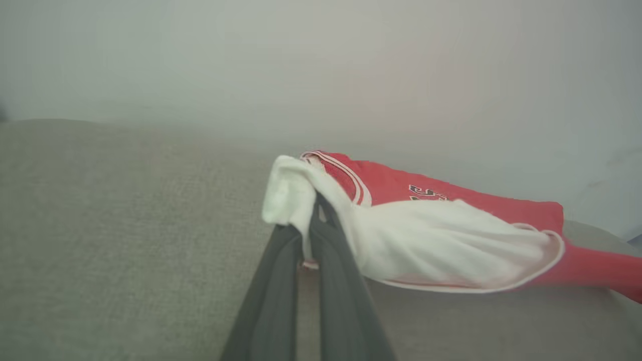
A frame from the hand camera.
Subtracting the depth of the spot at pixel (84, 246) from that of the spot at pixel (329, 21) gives 20.5 centimetres.
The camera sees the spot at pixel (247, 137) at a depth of 52.1 centimetres.
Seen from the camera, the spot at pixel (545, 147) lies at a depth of 49.0 centimetres.
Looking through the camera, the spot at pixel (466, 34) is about 37.6 centimetres away.
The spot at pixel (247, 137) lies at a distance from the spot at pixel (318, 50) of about 22.9 centimetres.
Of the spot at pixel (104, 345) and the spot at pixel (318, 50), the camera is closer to the spot at pixel (104, 345).
